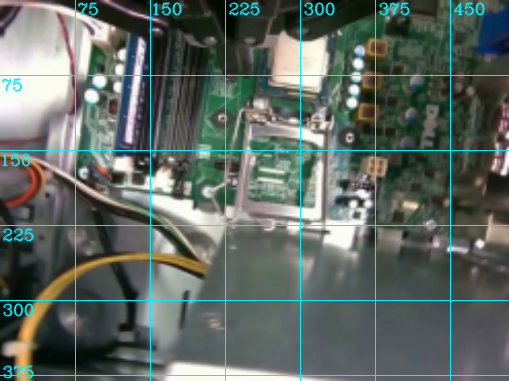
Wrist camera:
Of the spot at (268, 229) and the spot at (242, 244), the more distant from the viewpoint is the spot at (268, 229).
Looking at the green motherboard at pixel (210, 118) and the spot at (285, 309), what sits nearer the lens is the spot at (285, 309).
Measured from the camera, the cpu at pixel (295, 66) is 7.0 in away.
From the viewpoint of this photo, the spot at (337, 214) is 7.4 in away.
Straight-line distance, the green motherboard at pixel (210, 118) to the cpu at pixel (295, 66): 2.2 in.
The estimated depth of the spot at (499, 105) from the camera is 7.1 in.
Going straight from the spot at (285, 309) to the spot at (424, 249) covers 5.8 in.
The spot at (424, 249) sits 7.2 in from the camera.
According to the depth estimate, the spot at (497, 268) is 6.1 in from the camera.
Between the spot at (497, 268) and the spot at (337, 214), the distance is 3.2 in.
